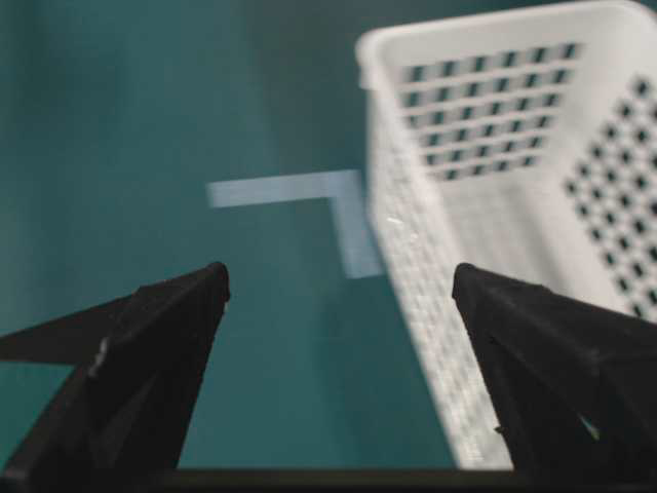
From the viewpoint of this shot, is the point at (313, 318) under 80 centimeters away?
yep

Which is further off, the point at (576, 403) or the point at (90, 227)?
the point at (90, 227)

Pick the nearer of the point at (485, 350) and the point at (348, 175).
the point at (485, 350)

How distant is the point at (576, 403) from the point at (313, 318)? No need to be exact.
26 centimeters

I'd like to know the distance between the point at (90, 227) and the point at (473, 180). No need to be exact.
22 centimeters

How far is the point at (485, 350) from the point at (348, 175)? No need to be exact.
27 centimeters

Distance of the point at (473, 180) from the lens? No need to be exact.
38 centimeters

